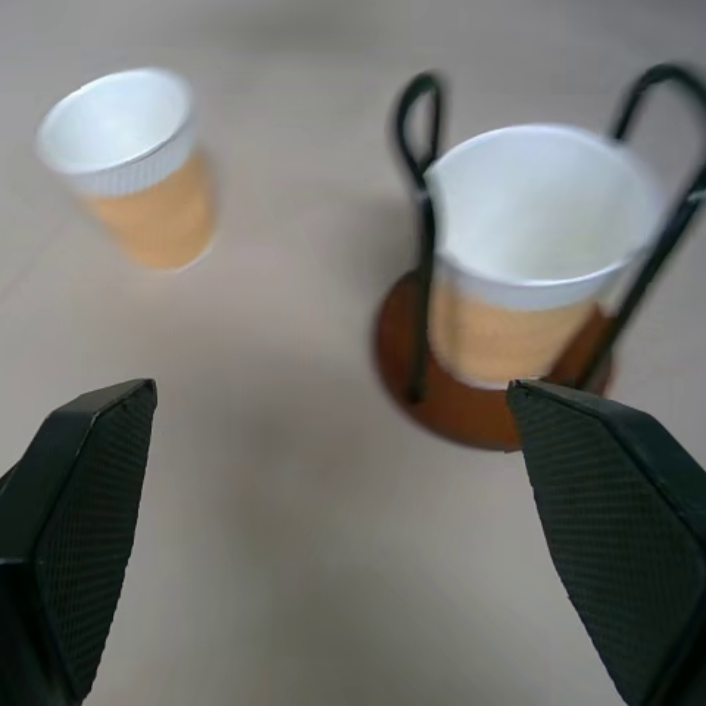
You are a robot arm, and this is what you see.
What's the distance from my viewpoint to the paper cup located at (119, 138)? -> 31.1 cm.
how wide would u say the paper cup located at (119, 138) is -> 6.7 cm.
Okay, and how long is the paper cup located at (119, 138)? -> 9.9 cm.
